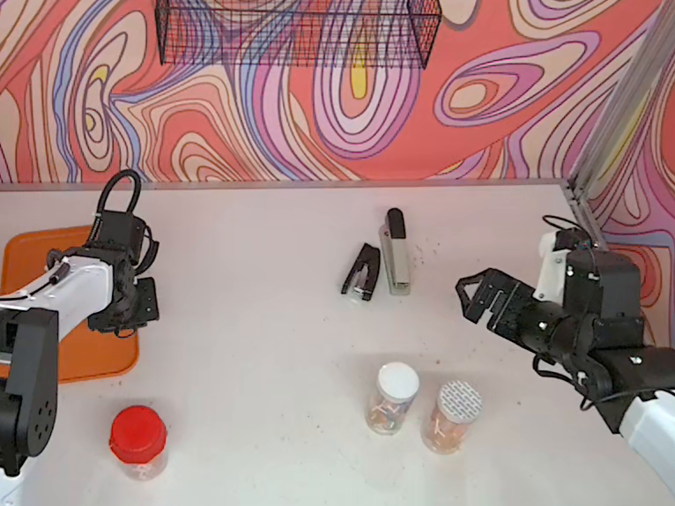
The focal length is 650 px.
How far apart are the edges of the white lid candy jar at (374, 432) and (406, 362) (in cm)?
12.2
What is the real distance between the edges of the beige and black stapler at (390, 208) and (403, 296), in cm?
15.4
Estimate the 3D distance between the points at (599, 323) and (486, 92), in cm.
62.1
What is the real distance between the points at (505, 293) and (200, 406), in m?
0.498
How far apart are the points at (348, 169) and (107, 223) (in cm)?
56.8
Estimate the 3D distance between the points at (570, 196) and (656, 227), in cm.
20.3
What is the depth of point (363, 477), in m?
0.881
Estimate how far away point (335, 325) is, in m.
1.065
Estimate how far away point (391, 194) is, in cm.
121.4
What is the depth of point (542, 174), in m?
1.266
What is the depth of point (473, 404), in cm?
82.1
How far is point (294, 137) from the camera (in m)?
1.193
